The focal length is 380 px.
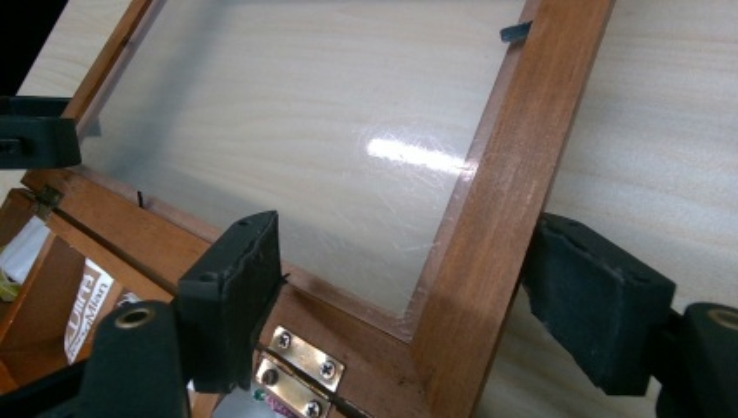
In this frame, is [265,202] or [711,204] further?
[265,202]

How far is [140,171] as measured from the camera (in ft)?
0.81

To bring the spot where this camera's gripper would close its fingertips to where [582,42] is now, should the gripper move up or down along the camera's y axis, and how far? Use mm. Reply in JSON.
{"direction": "up", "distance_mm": 45}

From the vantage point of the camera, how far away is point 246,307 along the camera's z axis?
0.238 ft

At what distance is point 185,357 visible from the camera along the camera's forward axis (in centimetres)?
6.6

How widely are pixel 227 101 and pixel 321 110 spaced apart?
0.07m

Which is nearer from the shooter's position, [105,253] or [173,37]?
[105,253]

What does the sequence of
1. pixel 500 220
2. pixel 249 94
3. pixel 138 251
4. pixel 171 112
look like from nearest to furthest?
pixel 500 220, pixel 138 251, pixel 249 94, pixel 171 112

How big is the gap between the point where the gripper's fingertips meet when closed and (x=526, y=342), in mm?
57

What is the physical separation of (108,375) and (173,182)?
0.652 ft

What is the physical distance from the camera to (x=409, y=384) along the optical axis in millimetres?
87

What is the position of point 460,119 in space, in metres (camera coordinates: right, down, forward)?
(0.038, -0.037, 0.155)

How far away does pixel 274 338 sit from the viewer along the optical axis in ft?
0.34

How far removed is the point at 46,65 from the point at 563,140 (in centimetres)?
48.1

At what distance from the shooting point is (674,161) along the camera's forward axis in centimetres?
11.9

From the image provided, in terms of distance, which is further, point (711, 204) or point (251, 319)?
point (711, 204)

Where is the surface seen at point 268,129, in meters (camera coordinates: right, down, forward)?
(-0.053, -0.042, 0.204)

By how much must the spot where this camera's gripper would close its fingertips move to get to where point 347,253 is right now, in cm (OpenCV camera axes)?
(-1.8, 1.2, 4.8)

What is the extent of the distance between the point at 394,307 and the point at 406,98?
91 millimetres

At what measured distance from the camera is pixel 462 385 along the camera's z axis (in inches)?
3.28

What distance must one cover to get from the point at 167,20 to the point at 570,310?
335mm

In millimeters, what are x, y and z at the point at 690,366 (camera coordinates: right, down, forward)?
(47, 23, 55)

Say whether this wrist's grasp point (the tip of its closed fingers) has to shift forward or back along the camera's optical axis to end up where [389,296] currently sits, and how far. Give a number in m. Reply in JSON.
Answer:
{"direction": "forward", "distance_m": 0.034}

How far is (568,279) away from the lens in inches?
2.98

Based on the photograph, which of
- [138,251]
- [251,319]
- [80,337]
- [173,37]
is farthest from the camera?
[173,37]

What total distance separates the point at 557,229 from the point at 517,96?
3.3 cm

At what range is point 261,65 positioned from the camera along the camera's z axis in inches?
8.76
